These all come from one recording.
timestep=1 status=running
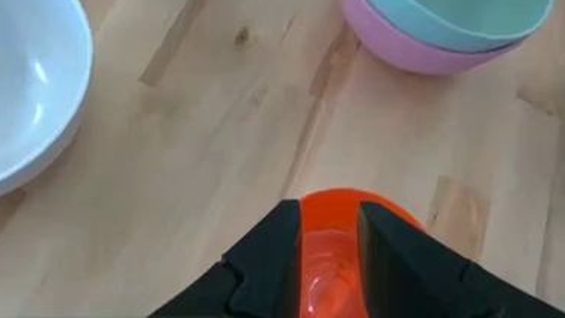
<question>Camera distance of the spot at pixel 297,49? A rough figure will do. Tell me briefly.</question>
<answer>Roughly 36 centimetres from the viewpoint.</answer>
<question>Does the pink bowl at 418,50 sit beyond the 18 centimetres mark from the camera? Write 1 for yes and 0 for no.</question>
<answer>1</answer>
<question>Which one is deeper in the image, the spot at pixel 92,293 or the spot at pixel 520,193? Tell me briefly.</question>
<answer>The spot at pixel 520,193 is more distant.</answer>
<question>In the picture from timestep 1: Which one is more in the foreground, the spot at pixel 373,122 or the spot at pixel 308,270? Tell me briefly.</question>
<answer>the spot at pixel 308,270</answer>
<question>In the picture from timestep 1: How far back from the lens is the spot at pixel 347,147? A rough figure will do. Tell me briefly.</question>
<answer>About 34 centimetres.</answer>
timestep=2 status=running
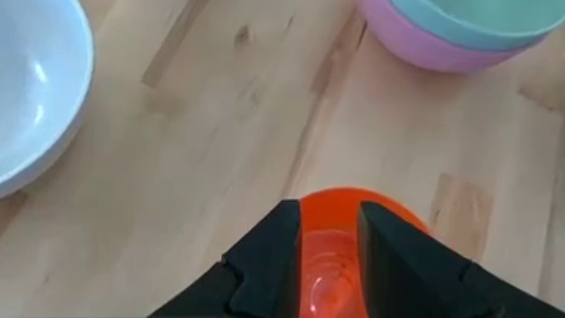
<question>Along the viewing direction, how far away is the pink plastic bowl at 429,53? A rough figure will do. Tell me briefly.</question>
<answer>Around 32 centimetres.</answer>
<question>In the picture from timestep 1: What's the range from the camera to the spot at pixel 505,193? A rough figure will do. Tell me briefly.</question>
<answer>Looks like 36 centimetres.</answer>
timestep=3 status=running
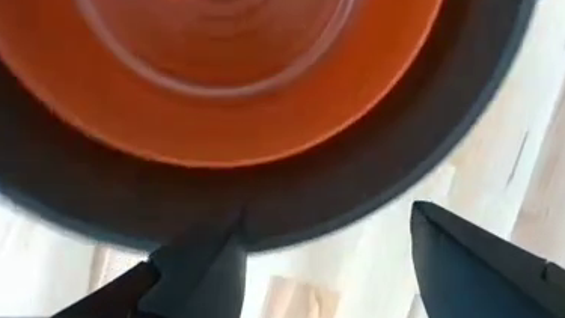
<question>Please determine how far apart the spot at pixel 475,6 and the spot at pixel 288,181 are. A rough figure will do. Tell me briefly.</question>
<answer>Roughly 6 centimetres.</answer>
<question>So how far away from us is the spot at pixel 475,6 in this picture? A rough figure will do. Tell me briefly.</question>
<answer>Depth: 12 centimetres.</answer>
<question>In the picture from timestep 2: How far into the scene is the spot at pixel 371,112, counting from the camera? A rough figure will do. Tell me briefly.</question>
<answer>Roughly 36 centimetres.</answer>
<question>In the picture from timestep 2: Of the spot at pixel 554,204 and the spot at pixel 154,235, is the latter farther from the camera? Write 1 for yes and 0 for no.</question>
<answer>0</answer>
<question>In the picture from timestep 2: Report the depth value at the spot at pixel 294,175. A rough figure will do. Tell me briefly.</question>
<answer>It's roughly 33 centimetres from the lens.</answer>
